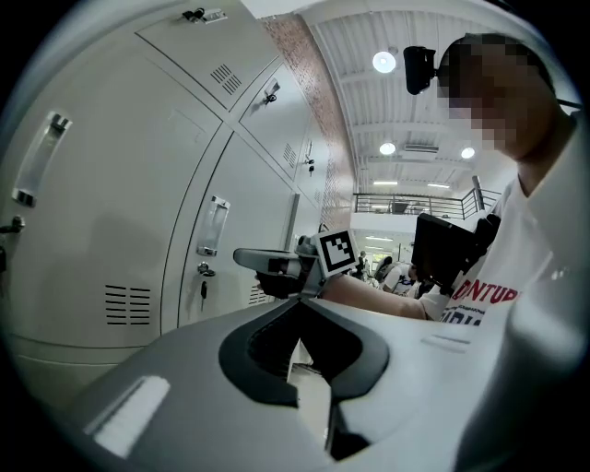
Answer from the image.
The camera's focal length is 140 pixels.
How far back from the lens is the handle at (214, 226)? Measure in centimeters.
Its depth is about 23.5 cm.

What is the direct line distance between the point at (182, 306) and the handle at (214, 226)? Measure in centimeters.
It comes to 15.3 cm.

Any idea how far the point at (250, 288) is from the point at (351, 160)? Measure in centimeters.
About 540.7 cm apart.

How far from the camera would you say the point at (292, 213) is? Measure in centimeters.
Roughly 47.4 cm.

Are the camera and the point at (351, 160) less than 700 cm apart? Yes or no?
Yes

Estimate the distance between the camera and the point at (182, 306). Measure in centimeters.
I'd say 18.2 cm.

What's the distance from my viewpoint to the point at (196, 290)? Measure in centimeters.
Estimated at 20.7 cm.

